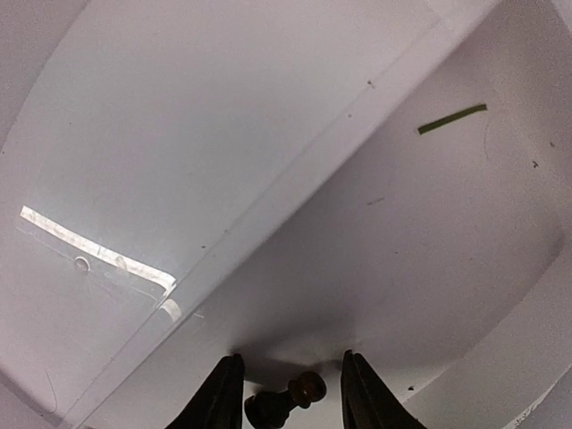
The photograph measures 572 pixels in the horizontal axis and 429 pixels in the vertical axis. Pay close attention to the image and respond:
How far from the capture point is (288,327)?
8.4cm

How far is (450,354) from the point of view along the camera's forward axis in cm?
9.4

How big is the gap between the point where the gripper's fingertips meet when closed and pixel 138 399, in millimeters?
64

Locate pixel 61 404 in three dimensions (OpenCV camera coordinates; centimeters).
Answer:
(-11.3, 9.6, 10.2)

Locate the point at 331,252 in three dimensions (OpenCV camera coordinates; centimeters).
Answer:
(1.1, 1.0, 7.8)

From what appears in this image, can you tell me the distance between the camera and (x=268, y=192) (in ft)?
0.241

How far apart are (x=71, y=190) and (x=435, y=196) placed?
0.103 meters

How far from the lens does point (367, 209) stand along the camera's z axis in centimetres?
7.5

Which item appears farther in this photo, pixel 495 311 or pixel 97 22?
pixel 495 311

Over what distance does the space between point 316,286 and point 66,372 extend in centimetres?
11.5

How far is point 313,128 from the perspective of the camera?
0.070 meters

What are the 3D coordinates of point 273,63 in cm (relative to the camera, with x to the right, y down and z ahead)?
(-0.4, -3.6, 6.8)

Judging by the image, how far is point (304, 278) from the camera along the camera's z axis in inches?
3.15

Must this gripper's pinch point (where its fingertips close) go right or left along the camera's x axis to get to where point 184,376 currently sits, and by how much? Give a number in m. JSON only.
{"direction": "left", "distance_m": 0.037}

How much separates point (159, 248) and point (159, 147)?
0.027m

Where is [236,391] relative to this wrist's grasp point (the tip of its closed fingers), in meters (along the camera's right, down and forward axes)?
(-0.016, -0.002, -0.018)

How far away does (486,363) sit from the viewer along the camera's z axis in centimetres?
9.2

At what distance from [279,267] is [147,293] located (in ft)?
0.132

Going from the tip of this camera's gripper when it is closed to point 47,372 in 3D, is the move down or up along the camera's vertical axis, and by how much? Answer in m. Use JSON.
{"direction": "down", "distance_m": 0.020}

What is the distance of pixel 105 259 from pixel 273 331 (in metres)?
0.054

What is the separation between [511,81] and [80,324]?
164mm

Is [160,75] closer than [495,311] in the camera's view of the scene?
Yes

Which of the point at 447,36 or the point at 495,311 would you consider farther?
the point at 495,311

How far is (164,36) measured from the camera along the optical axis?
64mm

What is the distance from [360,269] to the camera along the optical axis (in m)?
0.080
